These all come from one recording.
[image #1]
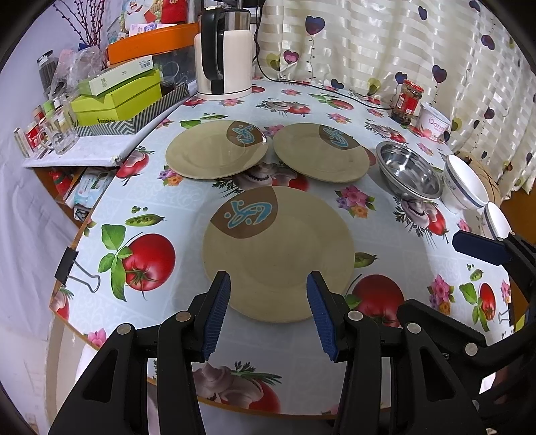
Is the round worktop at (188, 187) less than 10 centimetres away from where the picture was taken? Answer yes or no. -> no
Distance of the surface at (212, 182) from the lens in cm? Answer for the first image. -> about 25.2 centimetres
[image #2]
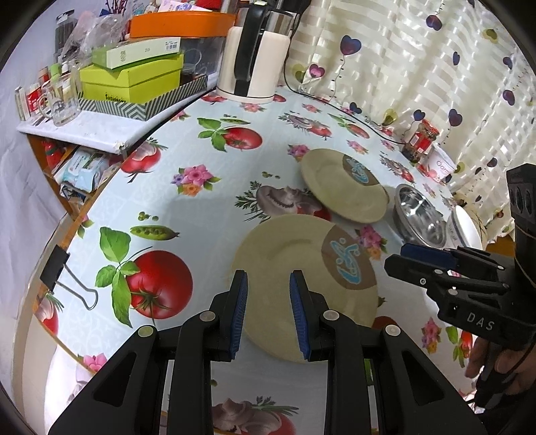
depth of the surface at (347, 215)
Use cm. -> about 24.5 centimetres
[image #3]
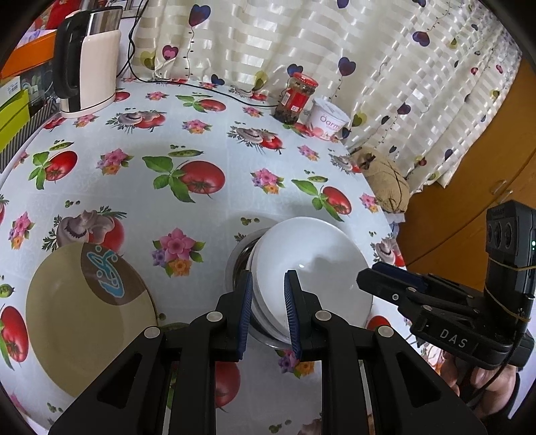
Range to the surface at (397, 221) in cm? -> about 79.3 centimetres
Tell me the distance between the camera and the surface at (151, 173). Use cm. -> about 24.4 centimetres
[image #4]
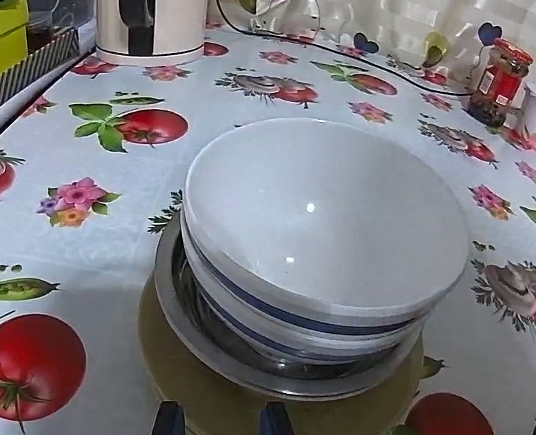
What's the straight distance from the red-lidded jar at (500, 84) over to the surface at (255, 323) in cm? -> about 59.3 centimetres
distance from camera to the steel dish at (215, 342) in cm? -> about 15.7 centimetres
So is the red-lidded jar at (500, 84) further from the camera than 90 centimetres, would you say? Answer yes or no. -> no
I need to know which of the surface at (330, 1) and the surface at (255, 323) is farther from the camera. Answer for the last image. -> the surface at (330, 1)
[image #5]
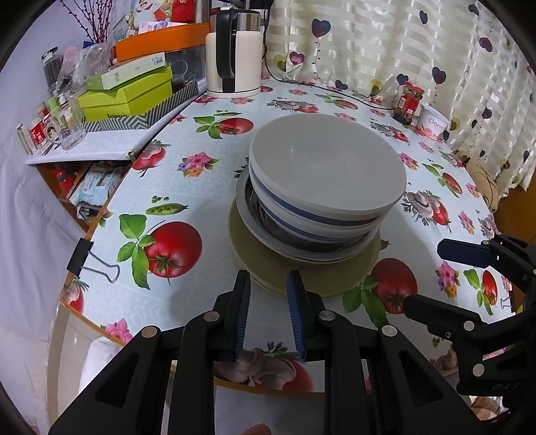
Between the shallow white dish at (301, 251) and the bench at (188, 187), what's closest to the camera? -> the shallow white dish
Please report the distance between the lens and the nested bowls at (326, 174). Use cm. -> about 11.6 centimetres
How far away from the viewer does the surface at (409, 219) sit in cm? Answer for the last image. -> about 24.0 centimetres
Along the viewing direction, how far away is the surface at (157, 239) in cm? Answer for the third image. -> about 20.3 centimetres
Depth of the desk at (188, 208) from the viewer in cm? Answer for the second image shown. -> about 21.6 centimetres
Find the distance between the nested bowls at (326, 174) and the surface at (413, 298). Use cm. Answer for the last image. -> about 9.2 centimetres
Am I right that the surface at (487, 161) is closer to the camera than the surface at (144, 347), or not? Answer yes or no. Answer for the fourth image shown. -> no
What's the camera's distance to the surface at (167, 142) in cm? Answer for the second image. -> about 26.8 centimetres
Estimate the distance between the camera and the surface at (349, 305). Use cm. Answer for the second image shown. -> about 18.1 centimetres
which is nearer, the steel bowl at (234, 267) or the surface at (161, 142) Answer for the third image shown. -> the steel bowl at (234, 267)
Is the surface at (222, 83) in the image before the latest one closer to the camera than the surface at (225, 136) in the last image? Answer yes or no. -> no
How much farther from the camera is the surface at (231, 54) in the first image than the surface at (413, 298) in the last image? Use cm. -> 23.2 centimetres
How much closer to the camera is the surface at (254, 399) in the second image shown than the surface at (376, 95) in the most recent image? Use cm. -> 40.6 centimetres
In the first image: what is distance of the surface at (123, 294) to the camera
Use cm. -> about 16.4 centimetres
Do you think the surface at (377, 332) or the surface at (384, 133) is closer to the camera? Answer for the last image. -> the surface at (377, 332)
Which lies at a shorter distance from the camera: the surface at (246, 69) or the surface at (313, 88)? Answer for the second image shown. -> the surface at (246, 69)
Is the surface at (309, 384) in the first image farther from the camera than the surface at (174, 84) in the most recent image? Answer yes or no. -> no
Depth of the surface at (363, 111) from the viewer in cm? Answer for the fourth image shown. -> about 48.9 centimetres
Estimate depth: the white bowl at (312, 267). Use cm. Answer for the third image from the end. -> about 18.8 centimetres
